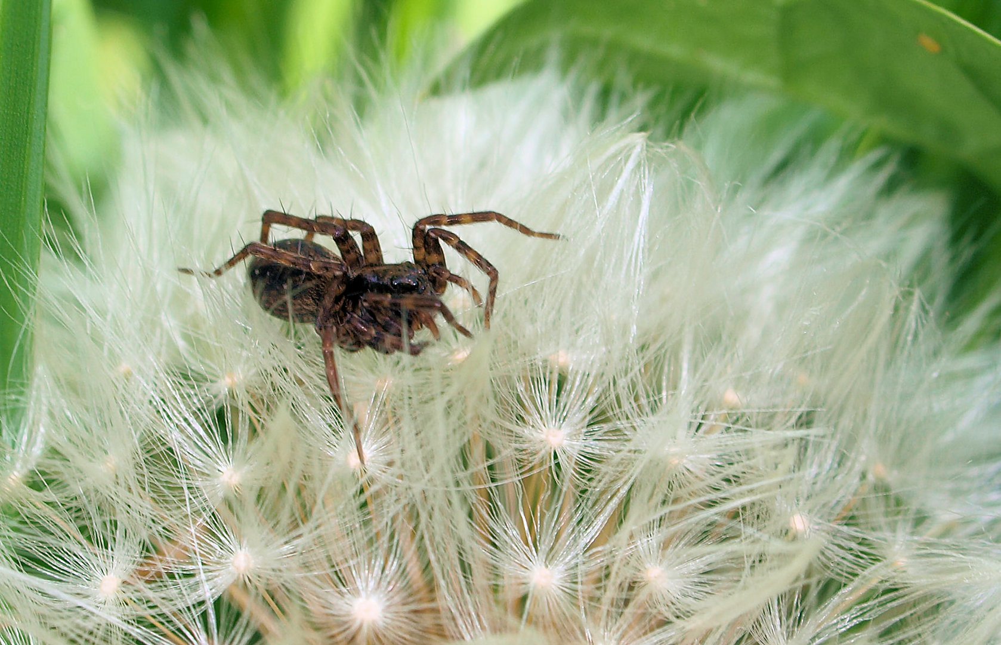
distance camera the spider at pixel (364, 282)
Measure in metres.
0.06 metres
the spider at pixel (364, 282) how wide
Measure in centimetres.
1 centimetre
